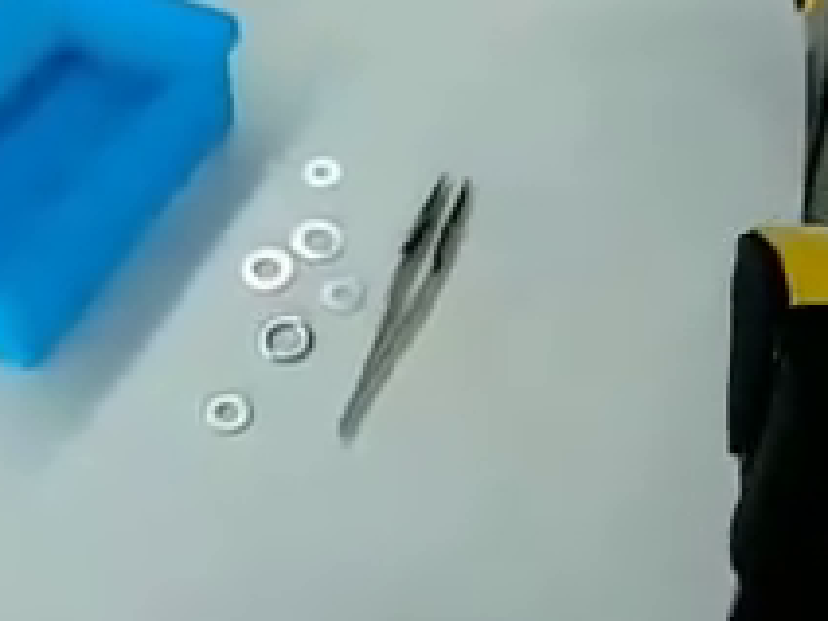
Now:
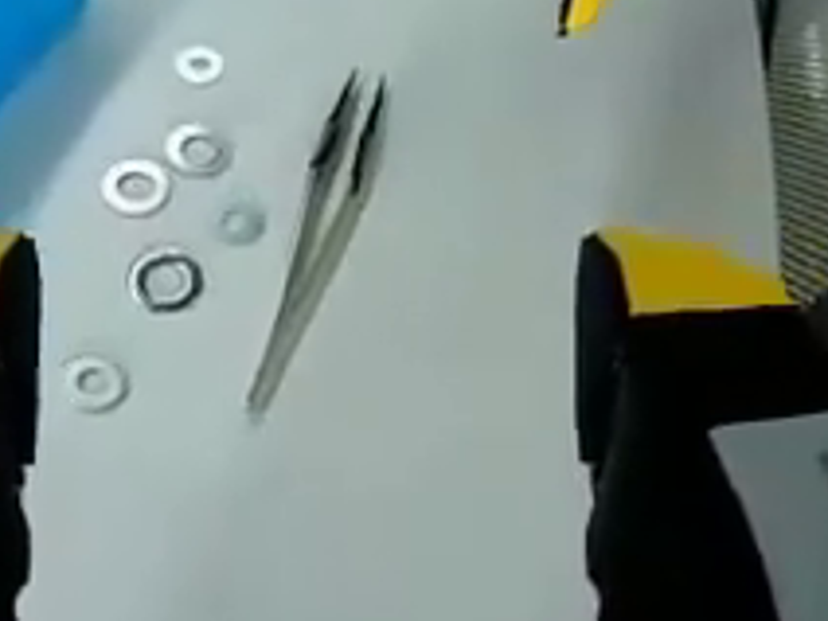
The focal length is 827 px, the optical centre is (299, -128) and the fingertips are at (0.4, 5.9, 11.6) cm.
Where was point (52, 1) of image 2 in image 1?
[206, 128]
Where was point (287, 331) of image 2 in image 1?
[375, 377]
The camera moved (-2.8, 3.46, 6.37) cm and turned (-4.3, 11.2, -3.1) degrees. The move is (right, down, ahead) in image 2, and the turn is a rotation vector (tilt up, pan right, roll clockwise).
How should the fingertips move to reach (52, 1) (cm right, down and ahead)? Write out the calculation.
Match in image 1: (206, 128)
Lens distortion: too large to triangulate
Depth: about 25.8 cm
Right of the camera: about -8.0 cm
Down from the camera: about 4.2 cm
From the fingertips = (right, down, depth) - fingertips = (-8.0, 4.2, 25.8) - (0.4, 5.9, 11.6) = (-8.4, -1.7, 14.2) cm
If I closed now, would that point be between the fingertips? no
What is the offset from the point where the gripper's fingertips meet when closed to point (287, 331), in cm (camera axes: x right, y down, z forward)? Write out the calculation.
Match in image 1: (375, 377)
Lens distortion: too large to triangulate
Depth: about 18.6 cm
Right of the camera: about -0.3 cm
Down from the camera: about 11.6 cm
From the fingertips = (right, down, depth) - fingertips = (-0.3, 11.6, 18.6) - (0.4, 5.9, 11.6) = (-0.7, 5.7, 7.0) cm
If I closed now, would that point be between the fingertips? no
